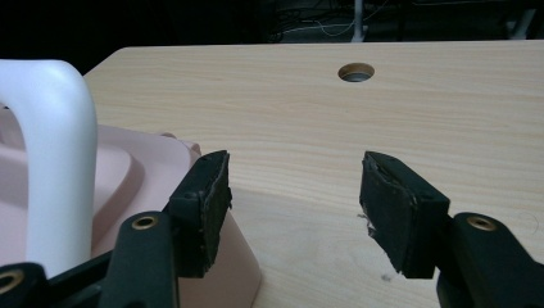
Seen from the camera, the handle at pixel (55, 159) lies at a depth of 8 centimeters.
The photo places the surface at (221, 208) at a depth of 9 centimeters.
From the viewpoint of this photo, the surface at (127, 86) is 50 centimeters away.
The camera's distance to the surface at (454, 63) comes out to 36 centimeters.
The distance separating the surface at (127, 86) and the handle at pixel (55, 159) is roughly 48 centimeters.
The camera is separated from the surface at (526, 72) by 32 centimeters.
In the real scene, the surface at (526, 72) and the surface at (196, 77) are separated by 45 centimeters, point to point.
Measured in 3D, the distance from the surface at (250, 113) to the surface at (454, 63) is 28 centimeters.
